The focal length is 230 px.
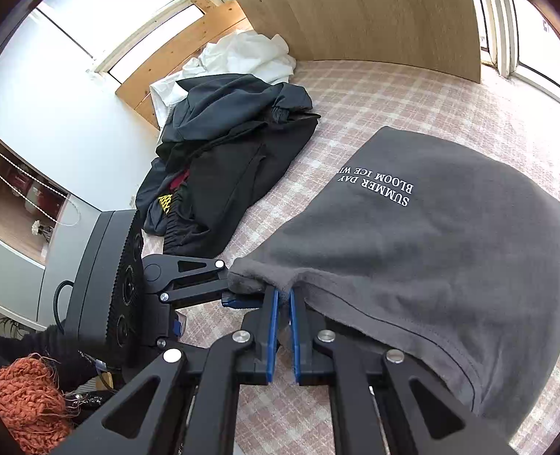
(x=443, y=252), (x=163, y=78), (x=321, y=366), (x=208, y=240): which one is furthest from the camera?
(x=163, y=78)

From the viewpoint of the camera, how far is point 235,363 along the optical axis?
0.069 metres

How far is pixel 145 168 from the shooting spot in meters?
0.591

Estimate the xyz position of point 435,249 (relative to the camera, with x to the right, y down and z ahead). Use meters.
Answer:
(0.120, 0.016, 0.144)

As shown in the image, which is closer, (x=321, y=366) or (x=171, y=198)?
(x=321, y=366)

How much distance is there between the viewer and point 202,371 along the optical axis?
6.0cm

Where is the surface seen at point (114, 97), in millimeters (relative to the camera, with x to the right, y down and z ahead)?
(-467, -372, 425)

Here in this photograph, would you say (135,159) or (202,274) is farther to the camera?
(135,159)

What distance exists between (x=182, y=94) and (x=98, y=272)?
502 mm

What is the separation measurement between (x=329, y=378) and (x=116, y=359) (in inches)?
4.00

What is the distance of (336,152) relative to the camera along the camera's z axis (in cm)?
27.6

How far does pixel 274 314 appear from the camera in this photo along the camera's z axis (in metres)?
0.101

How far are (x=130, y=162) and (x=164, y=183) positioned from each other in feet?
0.969

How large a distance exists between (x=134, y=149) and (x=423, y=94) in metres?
0.714

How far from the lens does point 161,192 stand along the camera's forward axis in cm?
39.8

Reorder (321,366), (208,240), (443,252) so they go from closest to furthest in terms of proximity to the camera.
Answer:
(321,366) → (443,252) → (208,240)

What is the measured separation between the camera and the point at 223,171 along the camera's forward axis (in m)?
0.297

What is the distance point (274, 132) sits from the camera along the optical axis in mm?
303

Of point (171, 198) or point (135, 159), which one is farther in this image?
point (135, 159)

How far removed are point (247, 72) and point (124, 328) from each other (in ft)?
1.615

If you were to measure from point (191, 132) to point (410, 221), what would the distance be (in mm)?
338

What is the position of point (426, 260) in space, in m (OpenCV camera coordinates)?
(0.111, 0.024, 0.145)

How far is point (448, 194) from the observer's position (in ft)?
0.496
